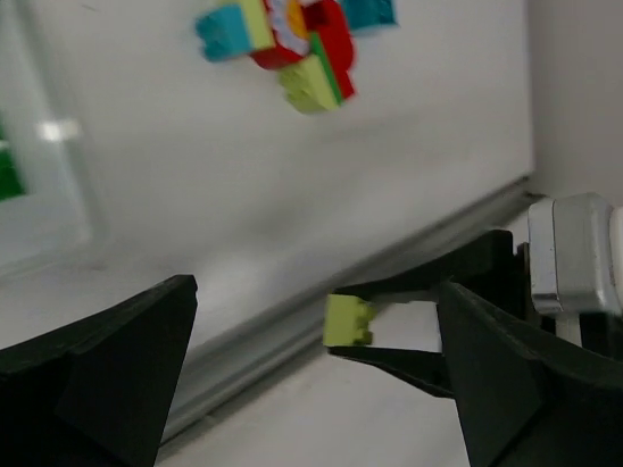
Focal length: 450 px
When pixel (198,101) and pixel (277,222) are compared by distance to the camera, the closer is pixel (198,101).
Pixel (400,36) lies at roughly 48.5 cm from the camera.
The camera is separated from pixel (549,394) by 7.1 cm.
